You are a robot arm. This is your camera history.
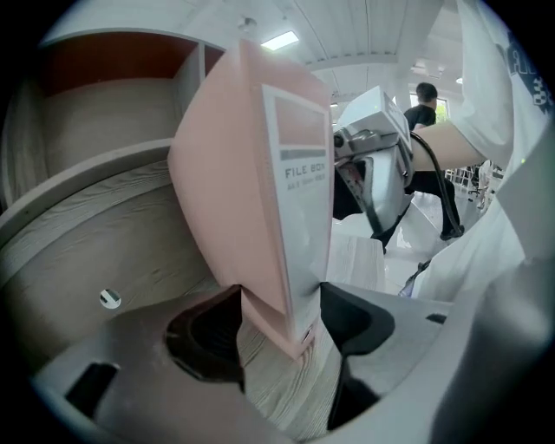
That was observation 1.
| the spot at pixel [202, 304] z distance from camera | 5.0cm. |
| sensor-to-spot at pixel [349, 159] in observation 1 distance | 14.6cm. |
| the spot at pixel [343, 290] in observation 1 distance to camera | 6.5cm. |
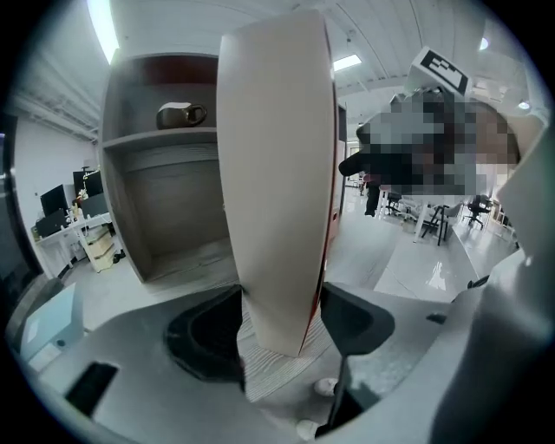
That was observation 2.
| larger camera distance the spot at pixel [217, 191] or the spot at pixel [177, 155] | The spot at pixel [217, 191]. |
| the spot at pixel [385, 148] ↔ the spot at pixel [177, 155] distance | 46.1cm. |
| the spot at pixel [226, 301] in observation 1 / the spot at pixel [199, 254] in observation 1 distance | 32.6cm. |
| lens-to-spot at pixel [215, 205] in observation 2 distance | 42.8cm. |
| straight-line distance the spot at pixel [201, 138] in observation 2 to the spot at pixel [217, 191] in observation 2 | 17.9cm. |
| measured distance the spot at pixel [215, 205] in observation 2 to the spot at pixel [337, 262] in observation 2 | 42.1cm. |
